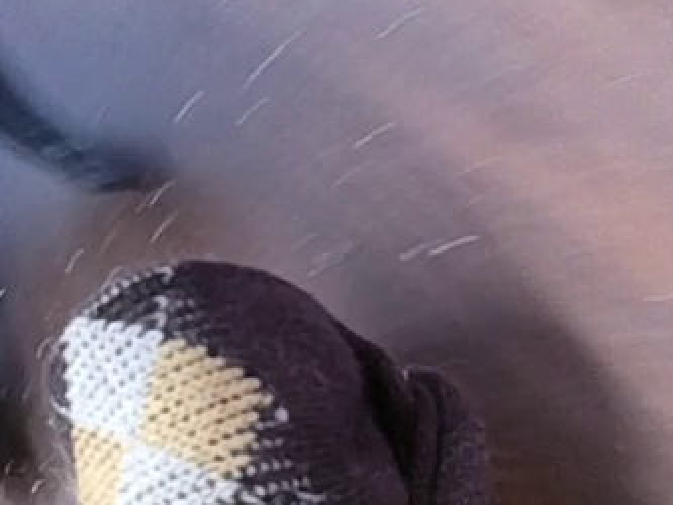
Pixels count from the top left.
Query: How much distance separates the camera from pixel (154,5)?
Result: around 23.2 centimetres
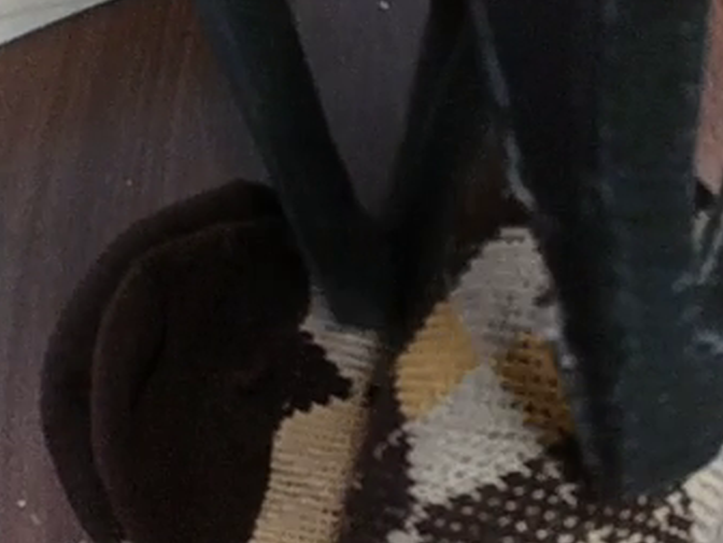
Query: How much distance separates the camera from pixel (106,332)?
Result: around 11.6 centimetres
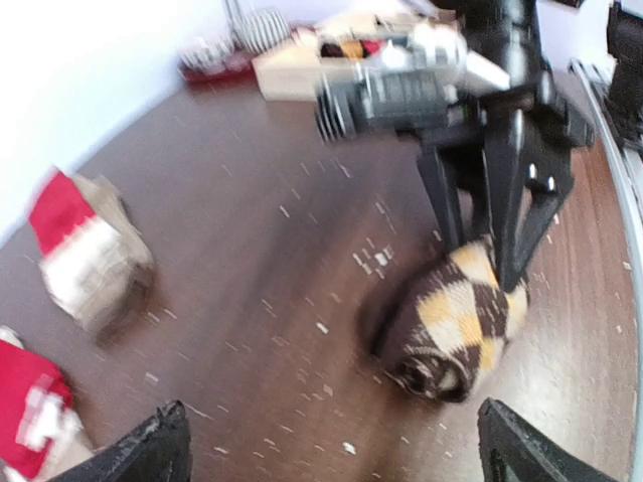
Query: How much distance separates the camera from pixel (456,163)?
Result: around 18.1 centimetres
